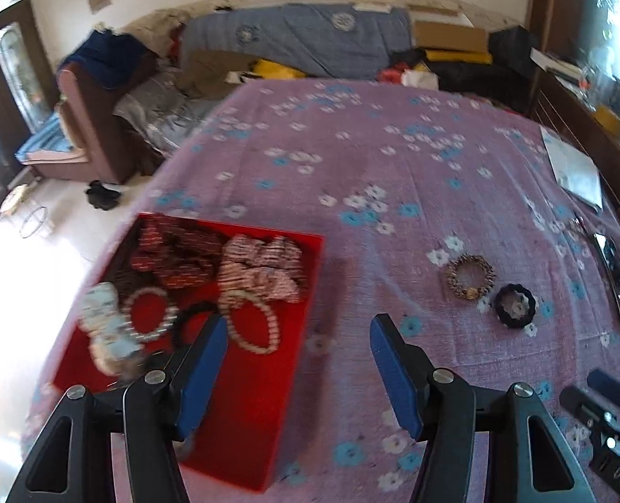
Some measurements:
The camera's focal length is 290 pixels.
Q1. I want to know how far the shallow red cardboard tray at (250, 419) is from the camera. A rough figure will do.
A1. Around 8in.

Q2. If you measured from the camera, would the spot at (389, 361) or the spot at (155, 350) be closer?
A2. The spot at (389, 361).

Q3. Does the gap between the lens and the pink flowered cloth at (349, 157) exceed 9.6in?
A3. Yes.

